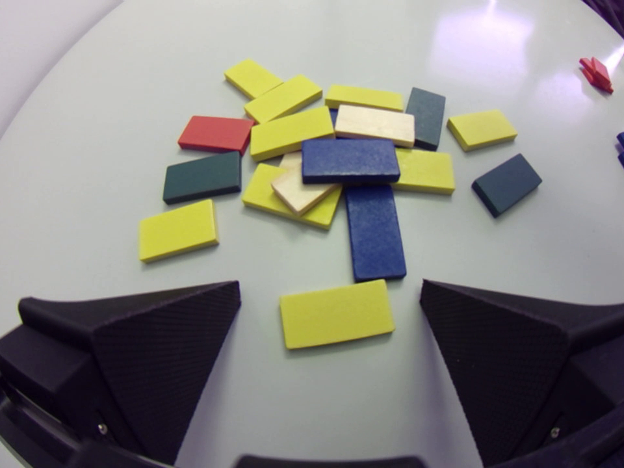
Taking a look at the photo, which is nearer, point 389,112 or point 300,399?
point 300,399

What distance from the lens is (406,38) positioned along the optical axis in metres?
0.180

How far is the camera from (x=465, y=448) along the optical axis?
8.7cm

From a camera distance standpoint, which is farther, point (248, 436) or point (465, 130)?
point (465, 130)

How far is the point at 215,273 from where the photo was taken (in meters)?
0.124

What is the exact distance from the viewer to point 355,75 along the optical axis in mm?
164

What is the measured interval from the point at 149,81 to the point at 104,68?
9.5 cm

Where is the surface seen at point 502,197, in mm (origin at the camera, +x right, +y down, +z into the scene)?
(93, -17, 122)

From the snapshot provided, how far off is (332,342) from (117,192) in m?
0.142

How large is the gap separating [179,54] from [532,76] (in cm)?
29.1

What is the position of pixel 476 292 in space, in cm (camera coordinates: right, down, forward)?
(4.8, 1.8, 7.6)

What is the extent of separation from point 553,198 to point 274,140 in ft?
0.514

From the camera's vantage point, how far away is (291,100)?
0.152 m

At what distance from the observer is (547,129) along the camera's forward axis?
0.466 feet

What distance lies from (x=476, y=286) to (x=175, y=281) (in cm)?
13.3

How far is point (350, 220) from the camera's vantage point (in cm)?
12.3

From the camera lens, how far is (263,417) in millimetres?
100

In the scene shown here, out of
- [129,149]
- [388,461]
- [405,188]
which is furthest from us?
[129,149]

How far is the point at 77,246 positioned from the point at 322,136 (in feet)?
0.506

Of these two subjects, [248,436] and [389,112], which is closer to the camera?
[248,436]

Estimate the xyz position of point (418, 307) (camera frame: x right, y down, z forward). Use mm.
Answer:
(43, 30, 112)

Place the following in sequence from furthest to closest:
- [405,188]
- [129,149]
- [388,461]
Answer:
1. [129,149]
2. [405,188]
3. [388,461]

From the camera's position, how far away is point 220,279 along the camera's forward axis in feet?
0.403
